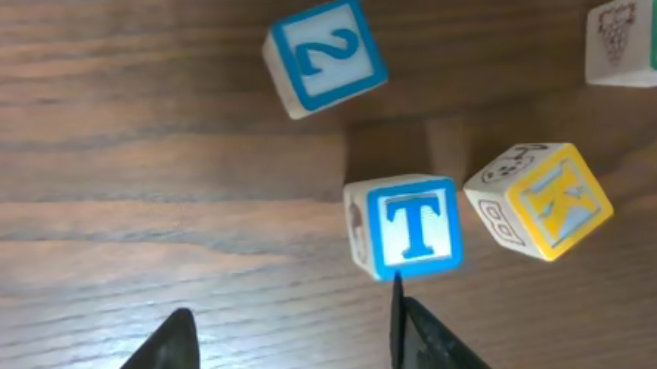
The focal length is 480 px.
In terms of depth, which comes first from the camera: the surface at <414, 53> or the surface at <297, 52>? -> The surface at <297, 52>
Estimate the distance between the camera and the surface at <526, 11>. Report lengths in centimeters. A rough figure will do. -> About 19 centimeters
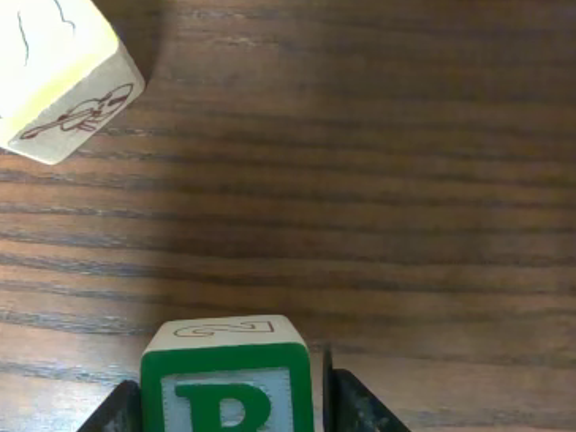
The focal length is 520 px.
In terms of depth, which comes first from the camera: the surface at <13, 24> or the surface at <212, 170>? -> The surface at <13, 24>
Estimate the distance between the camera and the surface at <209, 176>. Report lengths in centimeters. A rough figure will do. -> About 12 centimeters
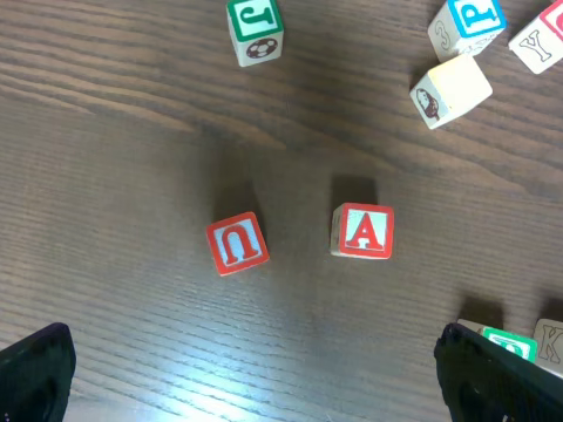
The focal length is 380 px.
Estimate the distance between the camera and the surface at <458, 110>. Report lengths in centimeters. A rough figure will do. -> About 24 centimeters
